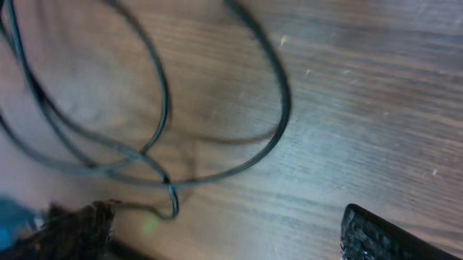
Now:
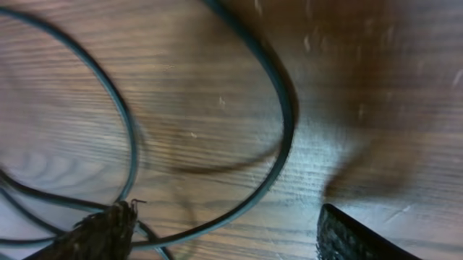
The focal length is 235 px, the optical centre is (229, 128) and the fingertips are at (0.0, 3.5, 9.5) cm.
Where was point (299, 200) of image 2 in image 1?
[277, 171]
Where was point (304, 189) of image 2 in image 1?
[283, 164]
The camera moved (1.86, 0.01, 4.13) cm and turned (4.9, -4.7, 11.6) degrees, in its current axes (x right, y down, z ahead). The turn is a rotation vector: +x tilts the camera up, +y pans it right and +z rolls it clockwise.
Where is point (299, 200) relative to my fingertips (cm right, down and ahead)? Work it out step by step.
In image 1: (277, 171)
Lens distortion: small
Without the rotation = (277, 171) rotated by (-4.9, 4.7, -11.6) degrees = (309, 180)
Parallax in y = 180 - 200 = -20 px
Pixels from centre = 180 - 128 = 52 px
Depth = (focal length * move down - pixels from centre * move ahead) / parallax = (235 * 0.01 - 52 * 4.13) / (-20) = (2.35 - 214.76) / (-20) = -212.41 / (-20) = 10.6 cm
Right of the camera = (x - centre x) * depth / focal length = (299 - 229) * 10.6 / 235 = 3.2 cm
Down from the camera = (y - centre y) * depth / focal length = (200 - 128) * 10.6 / 235 = 3.2 cm
From the fingertips = (right, down, depth) - fingertips = (3.2, 3.2, 10.6) - (0.0, 3.5, 9.5) = (3.2, -0.3, 1.1) cm
If I closed now, would that point be between the fingertips? maybe
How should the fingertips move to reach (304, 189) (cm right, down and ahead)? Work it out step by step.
In image 1: (283, 164)
Lens distortion: small
Without the rotation = (283, 164) rotated by (-4.9, 4.7, -11.6) degrees = (313, 172)
Parallax in y = 172 - 189 = -17 px
Pixels from centre = 172 - 128 = 44 px
Depth = (focal length * move down - pixels from centre * move ahead) / parallax = (235 * 0.01 - 44 * 4.13) / (-17) = (2.35 - 181.72) / (-17) = -179.37 / (-17) = 10.6 cm
Right of the camera = (x - centre x) * depth / focal length = (304 - 229) * 10.6 / 235 = 3.4 cm
Down from the camera = (y - centre y) * depth / focal length = (189 - 128) * 10.6 / 235 = 2.8 cm
From the fingertips = (right, down, depth) - fingertips = (3.4, 2.8, 10.6) - (0.0, 3.5, 9.5) = (3.4, -0.7, 1.1) cm
If I closed now, would that point be between the fingertips? maybe
